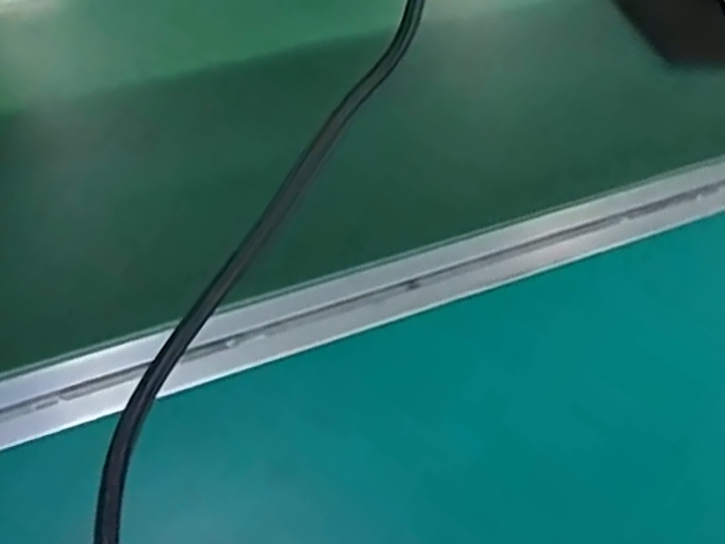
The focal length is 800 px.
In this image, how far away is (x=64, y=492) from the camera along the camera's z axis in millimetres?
449

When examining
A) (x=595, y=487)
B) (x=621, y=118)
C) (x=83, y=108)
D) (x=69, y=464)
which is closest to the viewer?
(x=69, y=464)

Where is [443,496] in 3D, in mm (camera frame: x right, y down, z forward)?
(44, 128, 509)

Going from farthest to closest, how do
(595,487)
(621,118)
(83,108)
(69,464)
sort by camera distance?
(621,118), (83,108), (595,487), (69,464)

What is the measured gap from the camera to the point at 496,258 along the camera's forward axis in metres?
0.573

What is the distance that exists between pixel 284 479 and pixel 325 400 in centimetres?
5.1

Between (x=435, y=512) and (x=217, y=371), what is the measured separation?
5.93 inches

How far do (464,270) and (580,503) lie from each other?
0.501 ft

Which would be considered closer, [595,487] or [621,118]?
[595,487]

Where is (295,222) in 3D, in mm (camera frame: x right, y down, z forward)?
(-76, -57, 892)

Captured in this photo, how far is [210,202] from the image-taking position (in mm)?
849

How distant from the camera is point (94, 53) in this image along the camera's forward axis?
27.60 inches

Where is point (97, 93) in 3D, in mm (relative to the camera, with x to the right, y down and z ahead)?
(-251, -168, 717)

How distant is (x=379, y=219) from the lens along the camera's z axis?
922 mm

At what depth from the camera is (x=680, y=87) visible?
2.798ft

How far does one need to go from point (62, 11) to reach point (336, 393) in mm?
443

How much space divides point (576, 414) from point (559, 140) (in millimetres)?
454

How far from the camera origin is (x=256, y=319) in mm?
512

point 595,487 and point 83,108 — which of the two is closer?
point 595,487

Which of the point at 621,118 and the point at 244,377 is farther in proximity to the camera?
the point at 621,118

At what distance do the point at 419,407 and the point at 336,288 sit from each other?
0.090 meters

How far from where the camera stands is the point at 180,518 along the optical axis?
0.480 metres

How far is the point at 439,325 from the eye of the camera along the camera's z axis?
0.529 m
